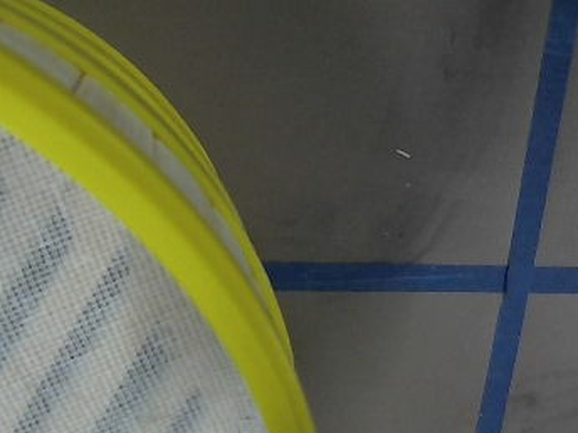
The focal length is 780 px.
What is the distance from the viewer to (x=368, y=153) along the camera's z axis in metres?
0.24

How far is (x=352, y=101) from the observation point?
9.42 inches

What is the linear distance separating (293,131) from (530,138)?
3.09 inches

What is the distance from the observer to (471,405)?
281 millimetres

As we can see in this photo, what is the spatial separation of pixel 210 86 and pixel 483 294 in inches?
4.63

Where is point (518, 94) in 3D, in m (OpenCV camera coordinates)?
(0.072, -0.039, 0.250)

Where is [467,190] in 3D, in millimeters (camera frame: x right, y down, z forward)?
(58, -8, 256)

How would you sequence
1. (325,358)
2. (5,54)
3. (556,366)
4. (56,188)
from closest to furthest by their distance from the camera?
1. (5,54)
2. (56,188)
3. (325,358)
4. (556,366)

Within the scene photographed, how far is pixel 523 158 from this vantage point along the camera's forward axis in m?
0.26

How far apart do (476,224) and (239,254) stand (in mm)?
144

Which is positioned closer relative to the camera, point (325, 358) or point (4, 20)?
point (4, 20)

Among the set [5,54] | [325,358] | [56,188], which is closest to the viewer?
[5,54]

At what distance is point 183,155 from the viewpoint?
5.54 inches

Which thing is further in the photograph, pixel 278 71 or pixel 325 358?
pixel 325 358

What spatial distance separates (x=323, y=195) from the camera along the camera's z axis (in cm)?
24.6

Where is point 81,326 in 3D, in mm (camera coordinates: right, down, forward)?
(-45, 24, 167)

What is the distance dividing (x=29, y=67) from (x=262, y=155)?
13.0 centimetres

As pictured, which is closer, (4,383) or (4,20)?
(4,20)

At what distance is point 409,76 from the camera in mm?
241

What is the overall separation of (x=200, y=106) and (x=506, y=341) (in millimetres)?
136

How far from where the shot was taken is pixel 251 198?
241 mm

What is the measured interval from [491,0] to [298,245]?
0.313 feet

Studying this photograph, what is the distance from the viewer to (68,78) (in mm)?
120
